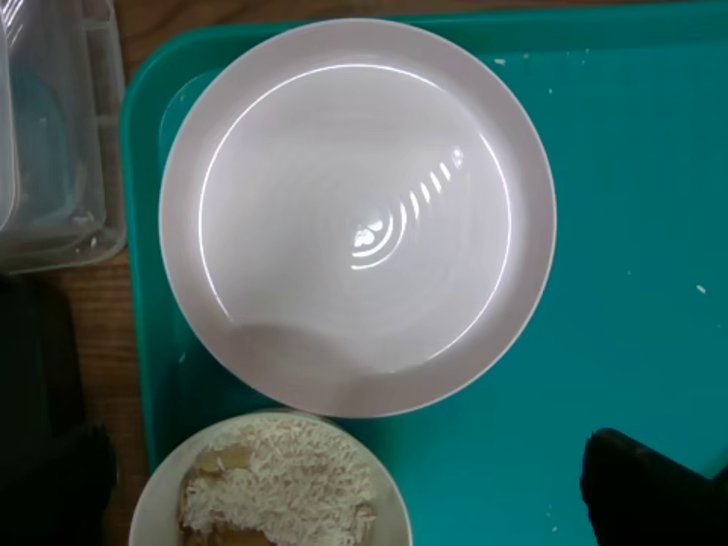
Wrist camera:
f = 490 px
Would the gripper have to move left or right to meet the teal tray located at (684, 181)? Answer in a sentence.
To line up with the teal tray located at (684, 181), the gripper must shift right.

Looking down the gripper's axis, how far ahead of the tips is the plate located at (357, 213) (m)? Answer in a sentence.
Counting only the direction the gripper points, the plate located at (357, 213) is ahead of the jaw tips by 0.166 m.

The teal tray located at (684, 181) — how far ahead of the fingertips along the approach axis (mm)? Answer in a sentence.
To be level with the teal tray located at (684, 181), the gripper must still advance 184 mm.

